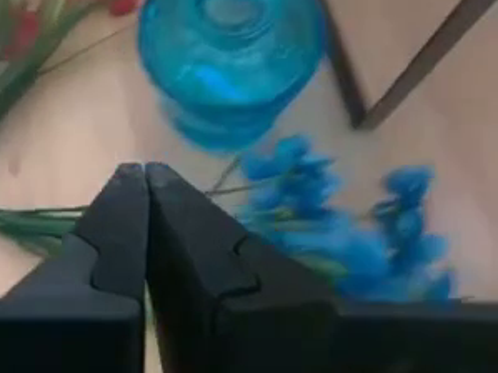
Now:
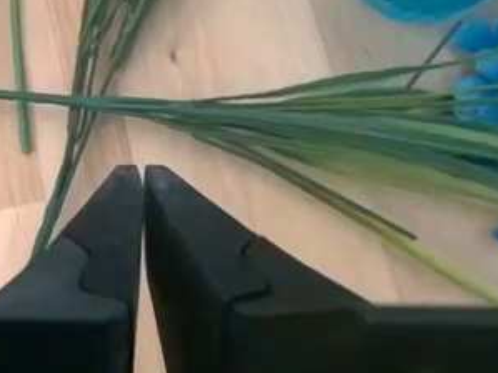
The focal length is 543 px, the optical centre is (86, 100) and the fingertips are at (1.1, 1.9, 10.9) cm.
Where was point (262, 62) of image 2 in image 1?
[92, 179]
